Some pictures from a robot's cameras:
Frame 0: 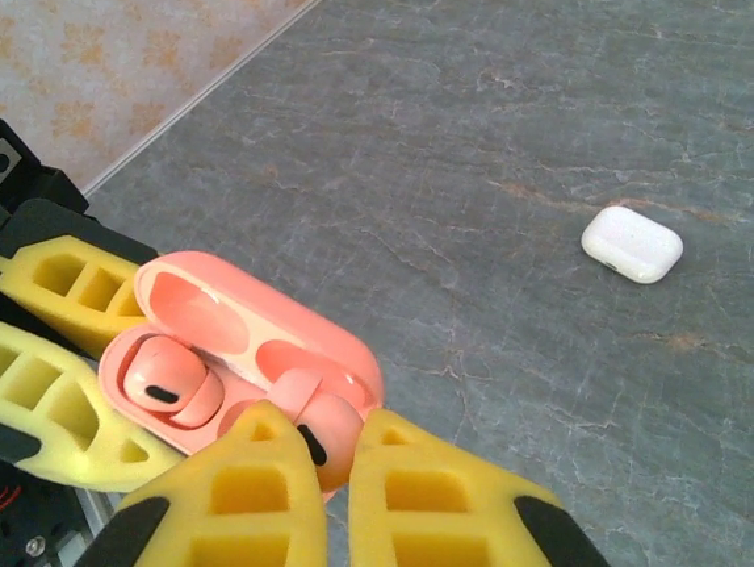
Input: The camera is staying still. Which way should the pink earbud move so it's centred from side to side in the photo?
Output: Right.
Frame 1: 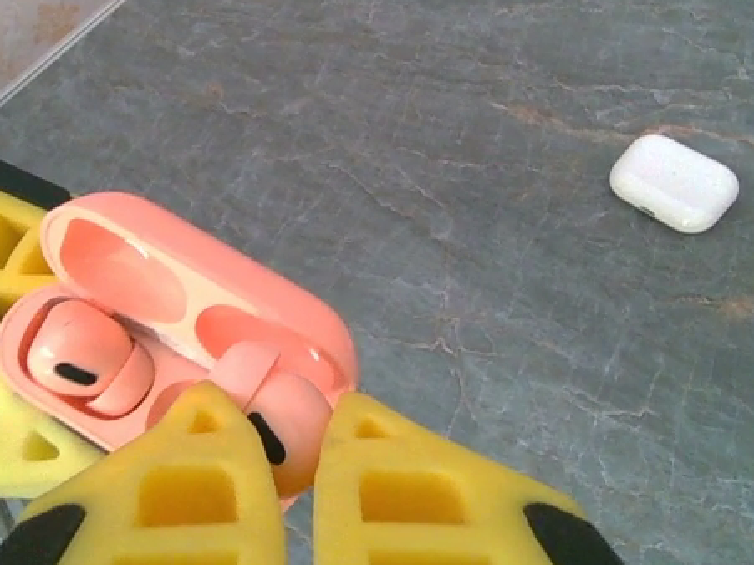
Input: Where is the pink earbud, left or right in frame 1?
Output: Left.
